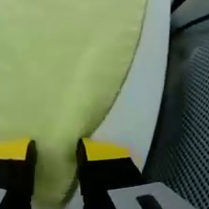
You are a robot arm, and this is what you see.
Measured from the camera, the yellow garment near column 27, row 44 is 0.157 m away.
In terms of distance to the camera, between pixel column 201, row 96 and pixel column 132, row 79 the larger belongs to pixel column 132, row 79.
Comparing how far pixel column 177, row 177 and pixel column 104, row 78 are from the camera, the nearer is pixel column 177, row 177.
